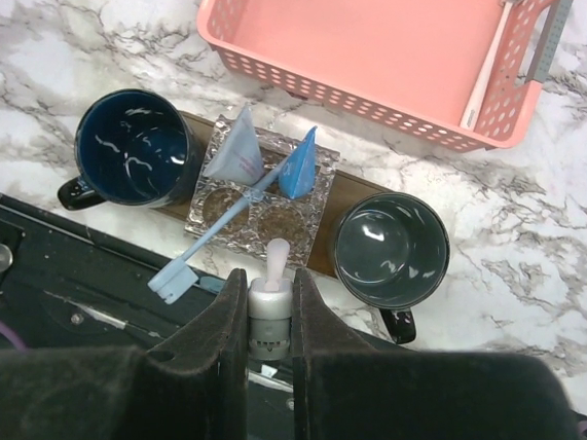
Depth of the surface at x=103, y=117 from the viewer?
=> 32.0 centimetres
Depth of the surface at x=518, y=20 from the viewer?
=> 40.5 centimetres
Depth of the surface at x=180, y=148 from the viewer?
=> 38.3 centimetres
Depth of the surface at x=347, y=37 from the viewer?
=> 42.3 centimetres
